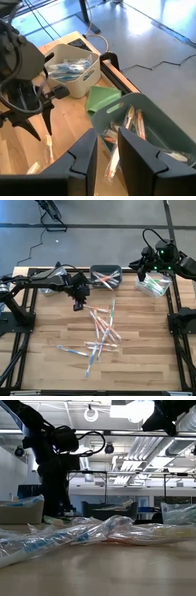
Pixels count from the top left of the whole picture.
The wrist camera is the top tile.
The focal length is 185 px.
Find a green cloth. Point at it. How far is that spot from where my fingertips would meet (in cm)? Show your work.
Where the fingertips would meet: pixel (110, 133), depth ≈ 10.9 cm
Green cloth: pixel (100, 98), depth ≈ 53.9 cm
Forward = object depth − fingertip depth = 53.9 − 10.9 = 43.0 cm
Right of the fingertips ≈ 1.4 cm
Down from the fingertips ≈ -3.1 cm
Straight-line distance = √(forward² + right² + down²) = √(43.0² + 1.4² + (-3.1)²) = 43.1 cm
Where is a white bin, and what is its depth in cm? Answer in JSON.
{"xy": [71, 68], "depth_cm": 56.4}
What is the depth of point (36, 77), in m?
0.682
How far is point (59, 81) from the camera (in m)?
0.605
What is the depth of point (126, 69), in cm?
187.9
